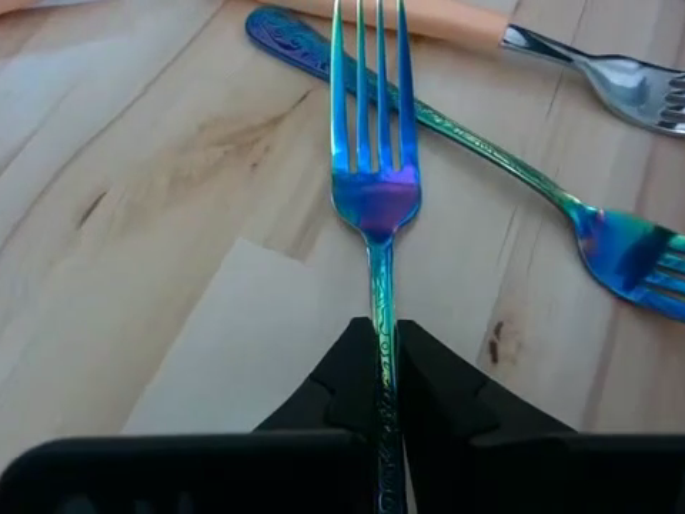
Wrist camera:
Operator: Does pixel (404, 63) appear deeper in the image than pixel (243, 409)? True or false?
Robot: True
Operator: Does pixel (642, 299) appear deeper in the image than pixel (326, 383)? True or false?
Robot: True
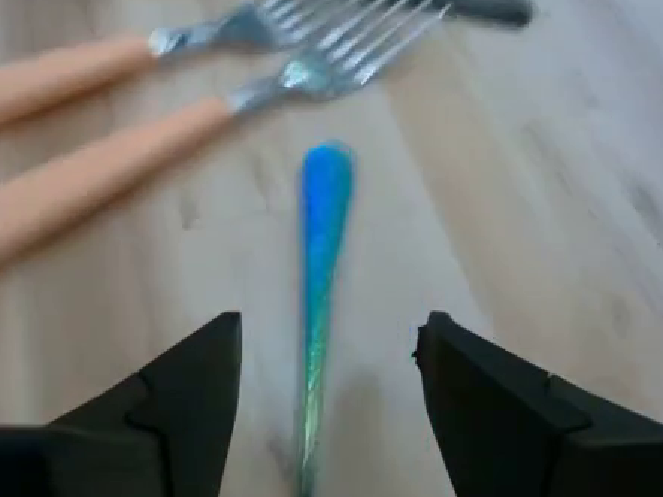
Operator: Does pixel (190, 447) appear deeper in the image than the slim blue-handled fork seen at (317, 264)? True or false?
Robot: False
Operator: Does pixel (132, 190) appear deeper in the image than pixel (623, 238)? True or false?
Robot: False
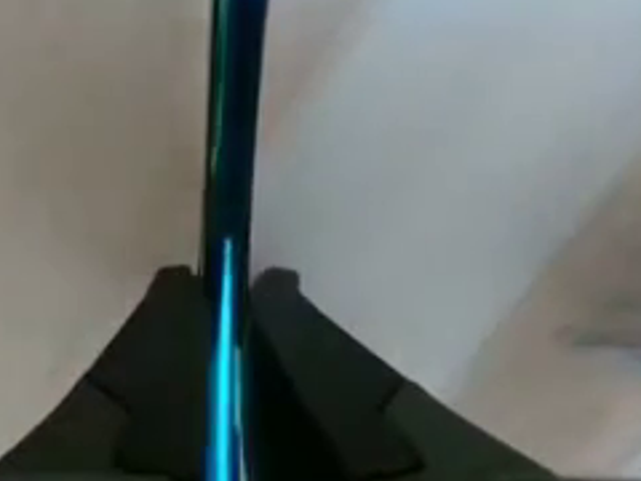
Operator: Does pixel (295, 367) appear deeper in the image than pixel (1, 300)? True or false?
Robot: False
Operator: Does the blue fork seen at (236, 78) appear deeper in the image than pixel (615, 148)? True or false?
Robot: False
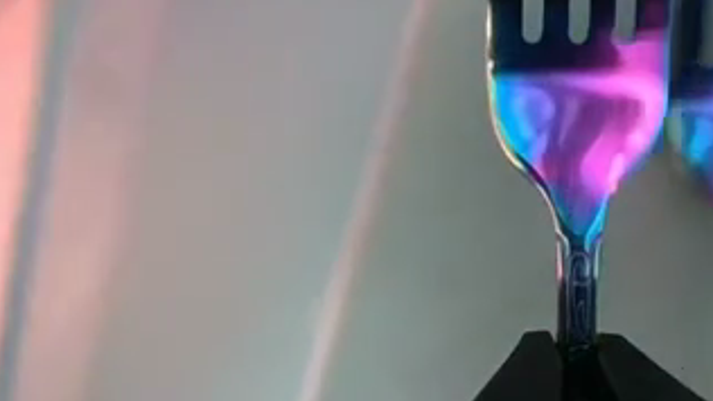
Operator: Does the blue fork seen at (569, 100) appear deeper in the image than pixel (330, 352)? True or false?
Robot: False
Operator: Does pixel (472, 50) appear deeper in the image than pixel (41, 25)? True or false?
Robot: False
